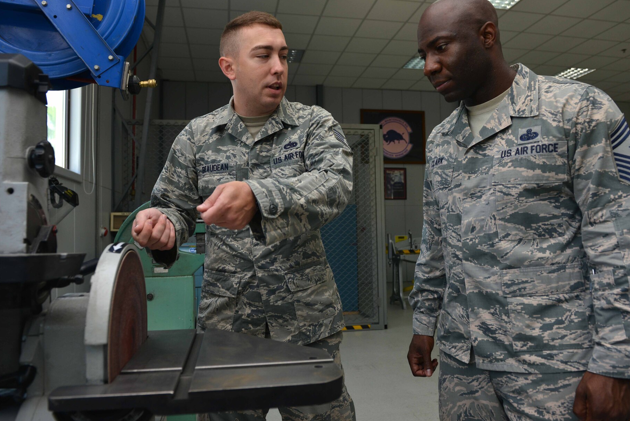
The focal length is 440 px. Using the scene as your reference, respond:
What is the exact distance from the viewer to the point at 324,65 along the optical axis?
679 centimetres

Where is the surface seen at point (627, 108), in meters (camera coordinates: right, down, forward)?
(6.27, -2.05, 8.87)

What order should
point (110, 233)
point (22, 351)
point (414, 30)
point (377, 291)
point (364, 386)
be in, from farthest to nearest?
point (414, 30) → point (377, 291) → point (110, 233) → point (364, 386) → point (22, 351)

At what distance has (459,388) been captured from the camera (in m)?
1.14

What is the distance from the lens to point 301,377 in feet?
2.09

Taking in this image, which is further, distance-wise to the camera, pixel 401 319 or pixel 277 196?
pixel 401 319

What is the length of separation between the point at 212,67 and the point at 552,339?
21.5 feet

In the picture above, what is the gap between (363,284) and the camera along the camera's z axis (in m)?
4.95

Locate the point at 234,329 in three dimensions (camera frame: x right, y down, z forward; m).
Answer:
(-0.23, 0.35, 1.29)

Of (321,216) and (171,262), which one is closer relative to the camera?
(321,216)

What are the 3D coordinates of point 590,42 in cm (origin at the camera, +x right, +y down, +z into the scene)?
(377, -229, 605)

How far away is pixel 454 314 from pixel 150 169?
5.50 m

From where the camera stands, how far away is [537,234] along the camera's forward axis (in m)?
1.02

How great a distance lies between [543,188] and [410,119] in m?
7.30

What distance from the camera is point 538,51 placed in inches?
250

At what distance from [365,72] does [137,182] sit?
434cm

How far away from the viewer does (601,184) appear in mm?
947

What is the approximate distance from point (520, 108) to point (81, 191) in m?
2.87

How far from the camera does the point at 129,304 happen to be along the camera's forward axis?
2.49 ft

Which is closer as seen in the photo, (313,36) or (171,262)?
(171,262)

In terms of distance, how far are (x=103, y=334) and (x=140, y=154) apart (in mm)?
3691

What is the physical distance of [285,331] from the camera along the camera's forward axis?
1256mm

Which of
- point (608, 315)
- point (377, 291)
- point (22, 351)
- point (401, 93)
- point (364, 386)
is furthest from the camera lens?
point (401, 93)
